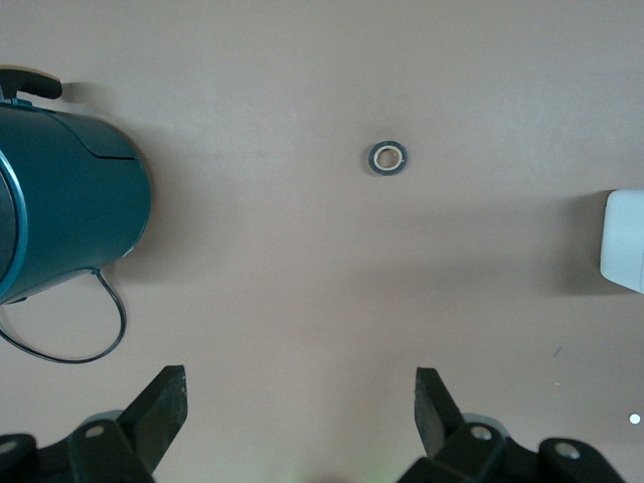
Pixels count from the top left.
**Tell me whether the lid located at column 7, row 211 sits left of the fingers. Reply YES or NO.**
YES

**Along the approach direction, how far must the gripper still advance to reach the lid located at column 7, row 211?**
19.4 centimetres

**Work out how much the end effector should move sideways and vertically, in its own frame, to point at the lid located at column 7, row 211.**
left 27.9 centimetres / up 7.6 centimetres

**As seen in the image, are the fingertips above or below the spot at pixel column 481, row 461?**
above

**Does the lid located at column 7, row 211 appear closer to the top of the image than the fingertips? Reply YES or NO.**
YES

